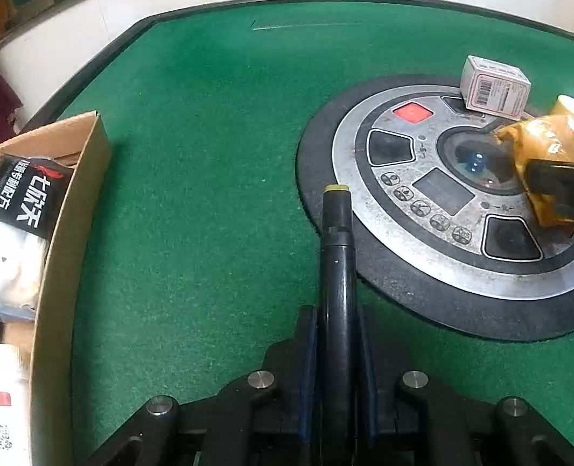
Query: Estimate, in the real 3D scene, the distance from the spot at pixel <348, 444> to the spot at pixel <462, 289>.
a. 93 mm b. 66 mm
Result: a
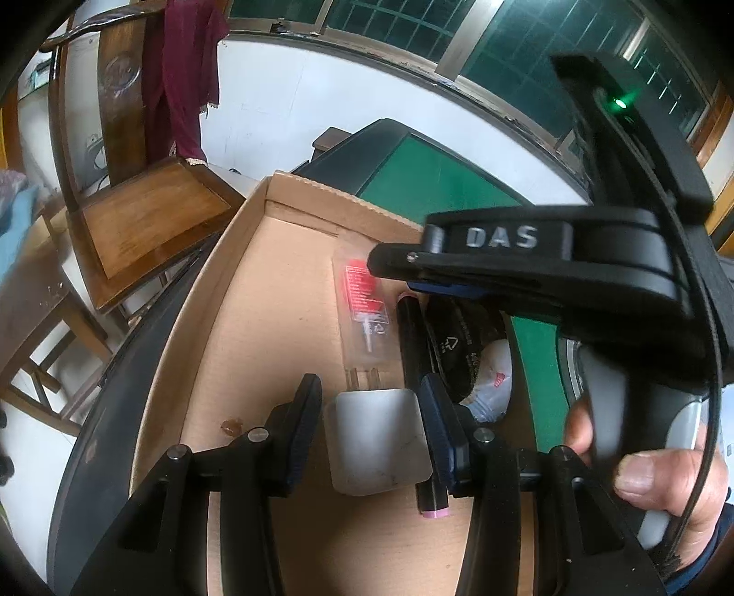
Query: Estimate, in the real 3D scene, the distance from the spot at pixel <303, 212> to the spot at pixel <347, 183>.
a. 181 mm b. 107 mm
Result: b
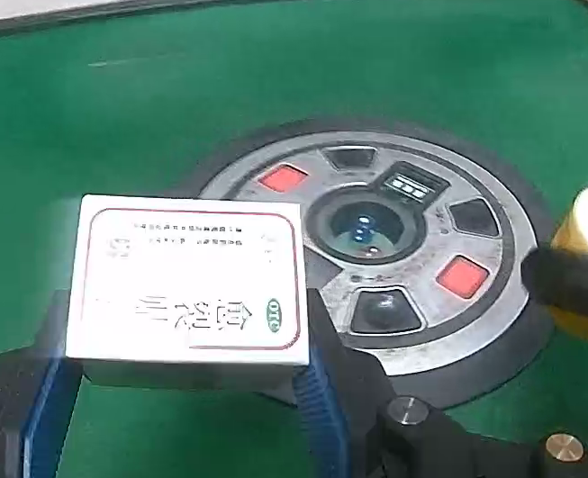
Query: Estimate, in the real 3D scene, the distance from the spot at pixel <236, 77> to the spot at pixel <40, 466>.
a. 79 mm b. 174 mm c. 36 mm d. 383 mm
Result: d
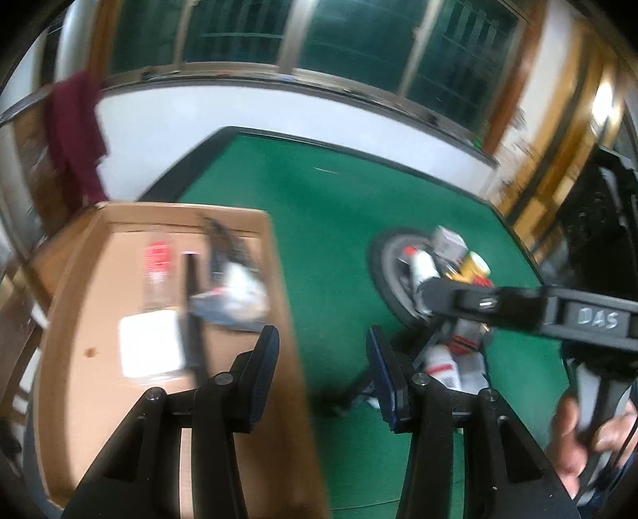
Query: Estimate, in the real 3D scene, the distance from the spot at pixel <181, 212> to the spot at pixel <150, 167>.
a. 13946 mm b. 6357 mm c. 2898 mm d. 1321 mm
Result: d
